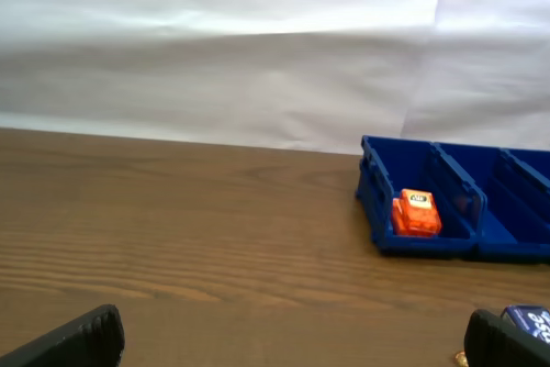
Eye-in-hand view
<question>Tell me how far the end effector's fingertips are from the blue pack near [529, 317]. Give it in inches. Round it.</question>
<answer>12 in</answer>
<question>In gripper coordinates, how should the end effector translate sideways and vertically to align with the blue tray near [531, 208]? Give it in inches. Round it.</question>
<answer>11 in to the right, then 5 in down</answer>
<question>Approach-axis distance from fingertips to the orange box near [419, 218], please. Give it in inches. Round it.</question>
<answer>11 in</answer>
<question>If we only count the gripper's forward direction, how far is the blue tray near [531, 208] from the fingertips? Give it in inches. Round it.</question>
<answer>13 in</answer>
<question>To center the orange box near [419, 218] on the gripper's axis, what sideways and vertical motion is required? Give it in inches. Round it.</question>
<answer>5 in to the right, then 5 in down</answer>
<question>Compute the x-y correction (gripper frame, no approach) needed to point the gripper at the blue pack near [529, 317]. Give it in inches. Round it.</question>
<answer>8 in to the right, then 6 in down</answer>
